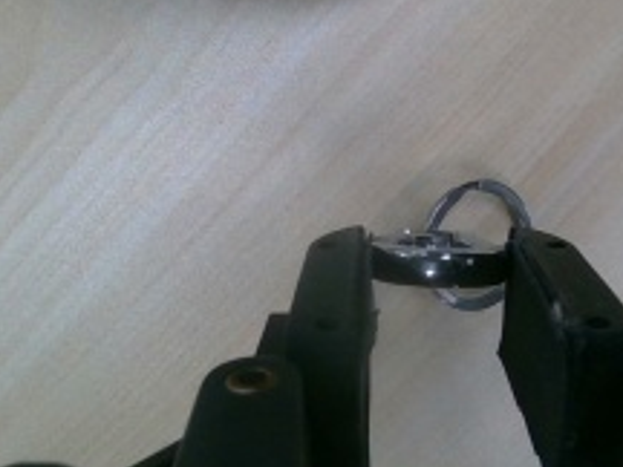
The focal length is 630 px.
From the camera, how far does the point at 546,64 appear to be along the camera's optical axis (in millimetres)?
141

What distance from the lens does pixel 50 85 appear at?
0.468 feet

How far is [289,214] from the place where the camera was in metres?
0.145

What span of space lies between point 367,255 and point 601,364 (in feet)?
0.139

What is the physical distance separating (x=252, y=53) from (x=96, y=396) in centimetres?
8.6

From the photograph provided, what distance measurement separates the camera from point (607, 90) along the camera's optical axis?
14.1cm

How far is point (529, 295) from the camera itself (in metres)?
0.088

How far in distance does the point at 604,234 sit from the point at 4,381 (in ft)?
0.474

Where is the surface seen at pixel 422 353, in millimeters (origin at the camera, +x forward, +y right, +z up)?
(149, 27, -29)

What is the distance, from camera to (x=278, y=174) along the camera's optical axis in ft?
0.474

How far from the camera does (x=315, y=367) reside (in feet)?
0.244

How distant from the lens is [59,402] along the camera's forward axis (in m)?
0.151

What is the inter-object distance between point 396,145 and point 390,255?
4.4cm

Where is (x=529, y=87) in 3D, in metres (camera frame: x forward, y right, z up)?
(0.142, 0.051, 0.034)

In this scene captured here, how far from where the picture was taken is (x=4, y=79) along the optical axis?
0.467 feet

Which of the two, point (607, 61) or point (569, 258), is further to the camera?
point (607, 61)

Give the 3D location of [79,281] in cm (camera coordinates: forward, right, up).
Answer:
(14.7, -5.2, -1.1)

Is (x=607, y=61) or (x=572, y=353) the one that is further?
(x=607, y=61)

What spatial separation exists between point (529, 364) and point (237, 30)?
9.6 cm
